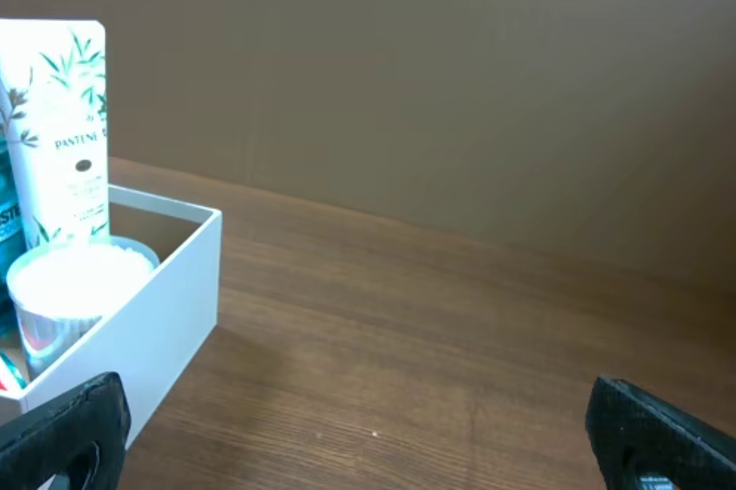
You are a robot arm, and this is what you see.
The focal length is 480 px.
Q1. Which side edge of the frame is the white tube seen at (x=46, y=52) farthest from: right or left?
A1. Right.

Q2. Starting at the middle of the photo, does the path to the white tube head towards or away from the right border?
A2. Away from.

